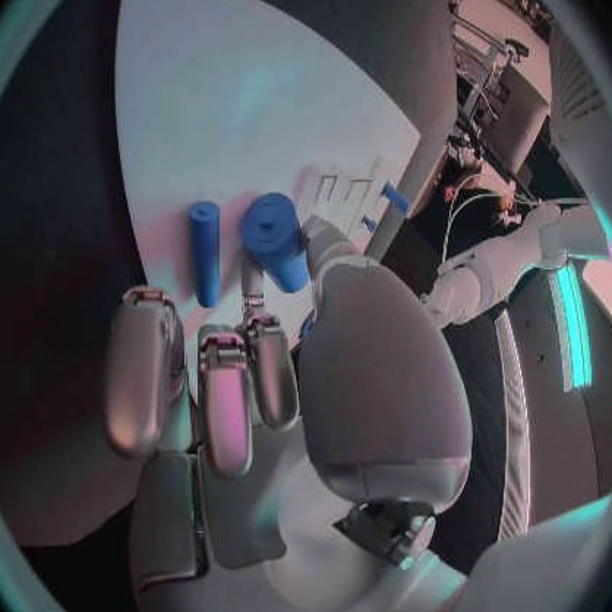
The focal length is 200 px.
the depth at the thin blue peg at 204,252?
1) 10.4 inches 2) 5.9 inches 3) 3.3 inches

3)

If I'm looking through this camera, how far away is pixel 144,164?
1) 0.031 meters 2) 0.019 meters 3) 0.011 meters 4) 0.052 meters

4)

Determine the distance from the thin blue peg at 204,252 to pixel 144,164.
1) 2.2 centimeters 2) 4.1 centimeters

2)

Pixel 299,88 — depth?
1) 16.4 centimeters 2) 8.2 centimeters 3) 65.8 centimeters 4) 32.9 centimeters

2)

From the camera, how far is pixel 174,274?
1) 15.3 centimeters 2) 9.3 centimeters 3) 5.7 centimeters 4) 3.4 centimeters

2)

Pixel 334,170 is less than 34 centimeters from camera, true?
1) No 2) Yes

2)

